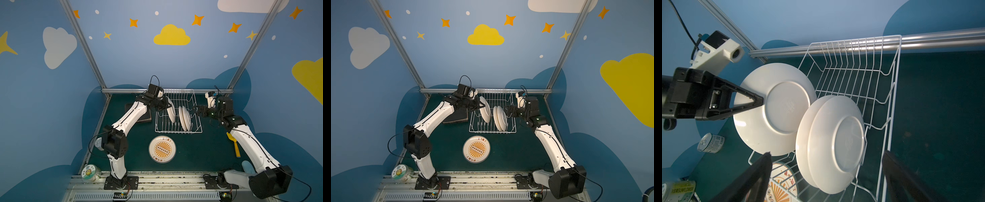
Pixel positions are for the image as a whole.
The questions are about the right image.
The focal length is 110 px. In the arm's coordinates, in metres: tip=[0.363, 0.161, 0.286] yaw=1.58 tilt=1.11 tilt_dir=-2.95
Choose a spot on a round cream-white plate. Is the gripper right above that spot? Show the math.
Round cream-white plate: pixel (773, 108)
Spot straight below the gripper: (855, 168)
Offset right in the picture ≈ -0.129 m
Offset up in the picture ≈ 0.095 m
Picture right, in the arm's axes = (cos(yaw), sin(yaw)) = (cos(1.58), sin(1.58)) = (-0.009, 1.000)
Picture up, in the arm's axes = (-sin(yaw), cos(yaw)) = (-1.000, -0.009)
Move = offset right × picture right + offset up × picture up = -0.129 × (-0.009, 1.000) + 0.095 × (-1.000, -0.009) = (-0.094, -0.130) m
New position = tip + move = (0.363, 0.161) + (-0.094, -0.130) = (0.269, 0.031) m
Length of the move = √((-0.094)² + (-0.130)²) = 0.160 m
Lined up (within 0.02 m)? 0.160 ≥ 0.02, so no
